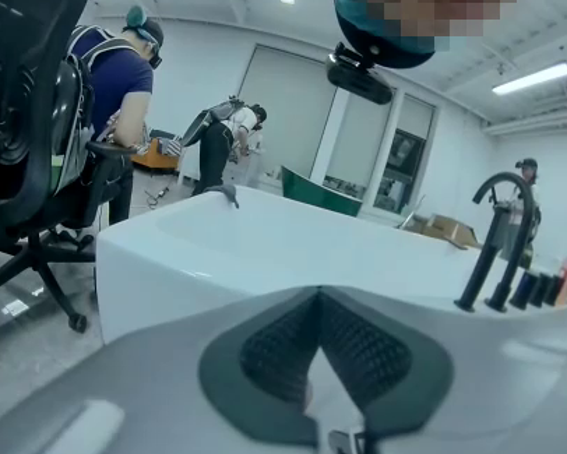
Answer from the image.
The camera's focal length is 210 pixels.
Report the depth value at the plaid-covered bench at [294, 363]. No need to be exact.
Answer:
I'd need a view that shows the plaid-covered bench, and this one doesn't.
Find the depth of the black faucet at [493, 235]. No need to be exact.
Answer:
25 centimeters.
